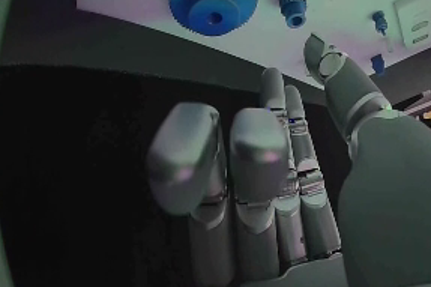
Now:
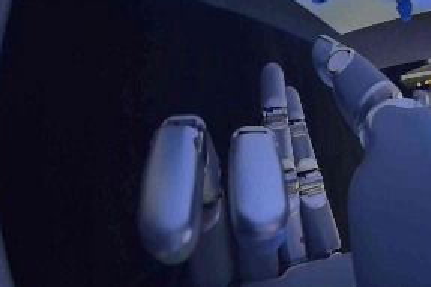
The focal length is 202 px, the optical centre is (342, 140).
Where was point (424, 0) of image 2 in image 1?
[392, 56]
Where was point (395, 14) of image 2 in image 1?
[371, 71]
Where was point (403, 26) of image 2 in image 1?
[381, 79]
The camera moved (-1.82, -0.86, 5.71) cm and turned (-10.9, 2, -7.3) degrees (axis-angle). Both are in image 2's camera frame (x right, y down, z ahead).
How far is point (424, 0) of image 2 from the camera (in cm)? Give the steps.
In image 1: (392, 56)
Lens distortion: too large to triangulate
Depth by eye ~ 23.8 cm
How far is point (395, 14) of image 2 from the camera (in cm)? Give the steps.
In image 1: (371, 71)
Lens distortion: too large to triangulate
Depth by eye ~ 27.6 cm
